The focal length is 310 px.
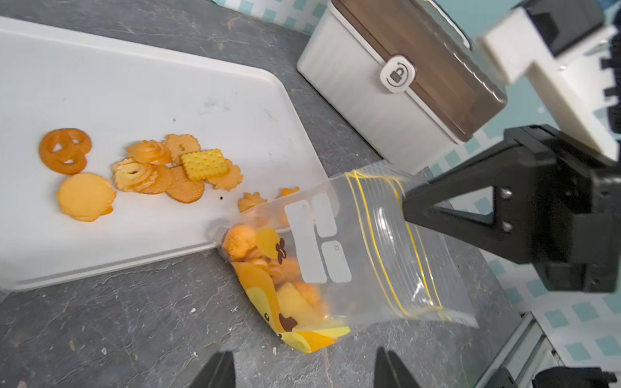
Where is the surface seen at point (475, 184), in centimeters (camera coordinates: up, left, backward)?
(0.6, -10.2, -19.6)

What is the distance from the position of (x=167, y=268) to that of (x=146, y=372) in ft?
0.263

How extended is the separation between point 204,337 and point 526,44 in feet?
0.984

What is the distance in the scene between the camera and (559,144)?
0.607 feet

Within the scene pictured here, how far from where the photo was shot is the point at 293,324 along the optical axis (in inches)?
10.41

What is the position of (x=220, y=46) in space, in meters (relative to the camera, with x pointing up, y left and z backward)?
(0.228, 0.150, -0.506)

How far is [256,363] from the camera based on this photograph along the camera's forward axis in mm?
286

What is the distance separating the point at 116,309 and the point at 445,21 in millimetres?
595

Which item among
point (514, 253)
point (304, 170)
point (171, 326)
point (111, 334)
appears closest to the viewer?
point (514, 253)

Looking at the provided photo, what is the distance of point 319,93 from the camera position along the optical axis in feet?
2.004

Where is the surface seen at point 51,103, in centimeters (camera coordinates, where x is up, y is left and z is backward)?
(8.3, 25.3, -29.4)

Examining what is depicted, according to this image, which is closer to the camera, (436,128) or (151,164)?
(151,164)

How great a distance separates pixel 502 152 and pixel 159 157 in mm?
291

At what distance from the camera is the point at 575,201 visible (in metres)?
0.162

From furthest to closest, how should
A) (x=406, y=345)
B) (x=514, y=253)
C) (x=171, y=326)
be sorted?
(x=406, y=345)
(x=171, y=326)
(x=514, y=253)

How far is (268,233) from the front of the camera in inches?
10.69

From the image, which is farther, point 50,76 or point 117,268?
point 50,76

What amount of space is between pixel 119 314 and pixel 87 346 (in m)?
0.028

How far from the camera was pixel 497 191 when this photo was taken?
0.629ft

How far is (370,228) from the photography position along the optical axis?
0.702 feet

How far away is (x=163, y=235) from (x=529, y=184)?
0.291 metres

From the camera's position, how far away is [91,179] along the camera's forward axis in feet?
0.863

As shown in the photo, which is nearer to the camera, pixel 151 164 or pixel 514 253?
pixel 514 253
